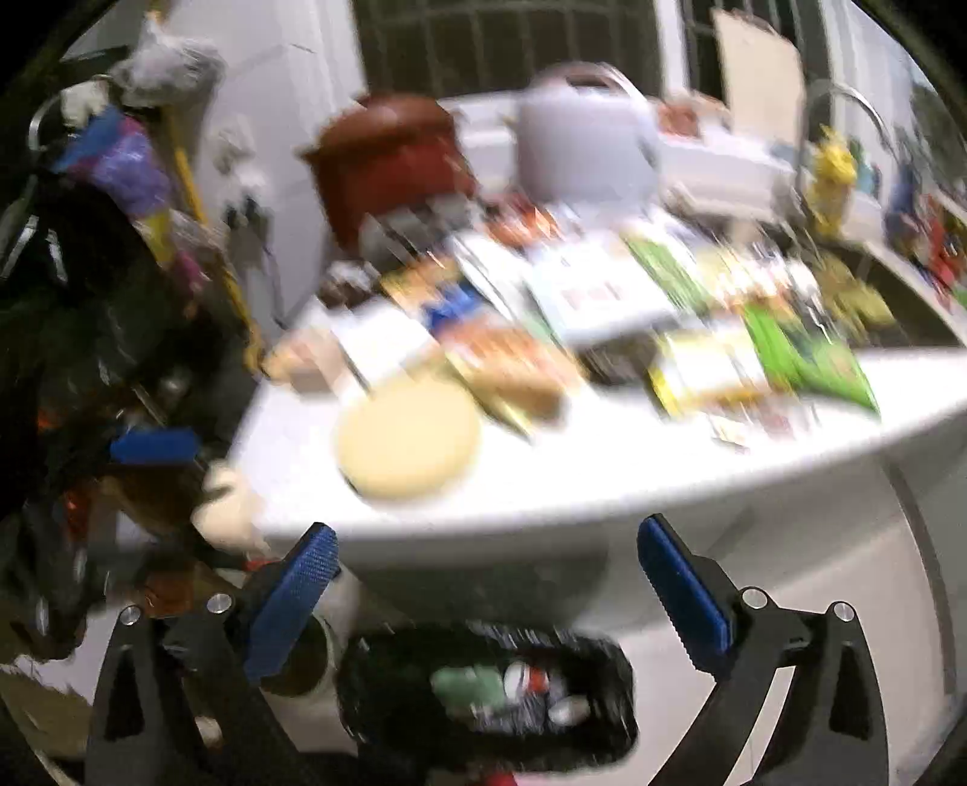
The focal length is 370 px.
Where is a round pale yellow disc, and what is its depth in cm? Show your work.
Position in the image: (408, 445)
Edges: (347, 480), (471, 397)
Size in the image = sqrt((471 - 347)**2 + (480 - 397)**2) = 149 px
Real size ~ 8.7 cm
Distance = focal length * real size / size in the image = 370 * 8.7 / 149 = 21.6 cm
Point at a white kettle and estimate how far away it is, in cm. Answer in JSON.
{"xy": [584, 136], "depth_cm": 33.0}
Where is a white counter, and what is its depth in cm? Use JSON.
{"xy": [605, 460], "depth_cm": 20.0}
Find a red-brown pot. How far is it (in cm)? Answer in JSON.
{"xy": [387, 158], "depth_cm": 33.7}
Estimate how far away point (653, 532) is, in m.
0.100
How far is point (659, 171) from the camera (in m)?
0.377
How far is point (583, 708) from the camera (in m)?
0.594
